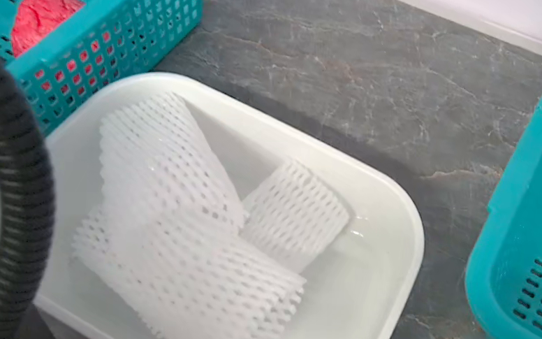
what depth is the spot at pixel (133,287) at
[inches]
Approximately 11.5 inches.
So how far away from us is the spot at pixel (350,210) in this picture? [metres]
It's 0.336 metres away.
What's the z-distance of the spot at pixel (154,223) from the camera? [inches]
Around 11.5 inches.
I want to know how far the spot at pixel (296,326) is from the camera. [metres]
The depth is 0.320 metres.
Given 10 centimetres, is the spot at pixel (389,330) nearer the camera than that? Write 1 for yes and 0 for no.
0
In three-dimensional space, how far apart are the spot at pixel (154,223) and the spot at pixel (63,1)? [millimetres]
Somewhere around 192 millimetres.
